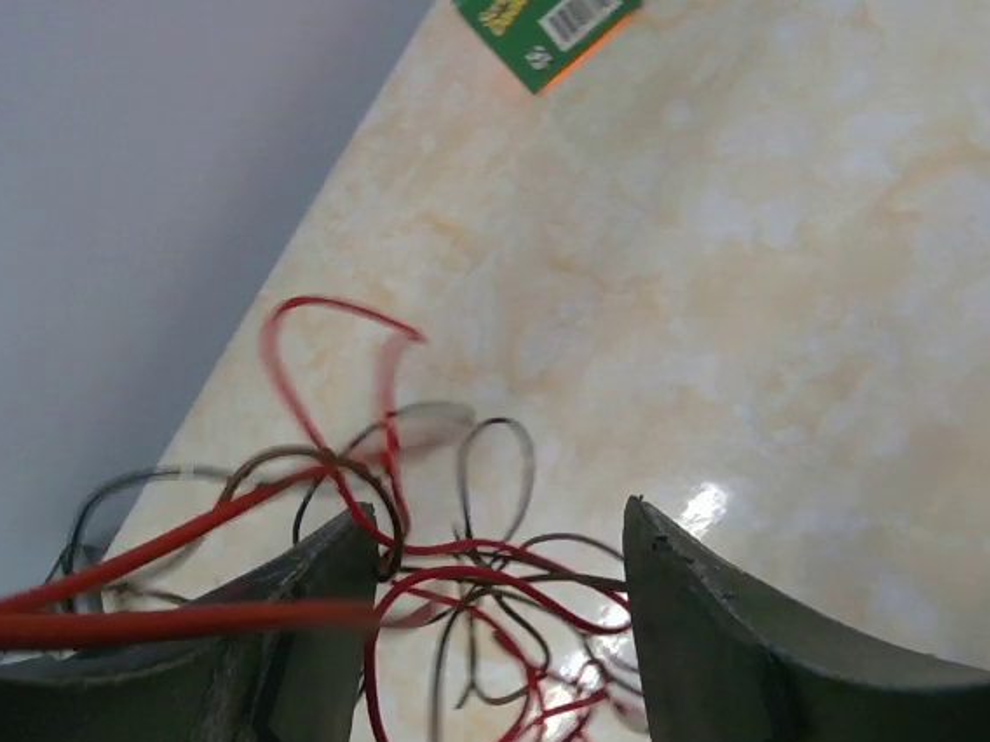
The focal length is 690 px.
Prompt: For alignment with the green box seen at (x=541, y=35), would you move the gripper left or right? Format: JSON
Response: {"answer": "right"}

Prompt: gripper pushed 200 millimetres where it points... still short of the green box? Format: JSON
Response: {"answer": true}

